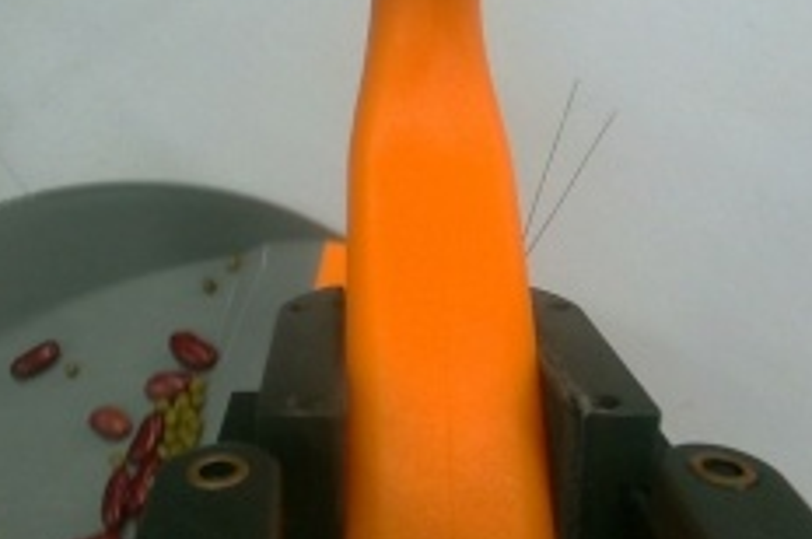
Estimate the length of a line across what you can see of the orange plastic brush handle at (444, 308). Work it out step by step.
Actual size ≈ 2.2 cm
Opposite edges: (348, 308), (530, 308)
Apparent size = 530 - 348 = 182 px
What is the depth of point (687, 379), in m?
0.20
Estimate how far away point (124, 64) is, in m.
0.31
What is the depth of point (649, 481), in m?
0.07
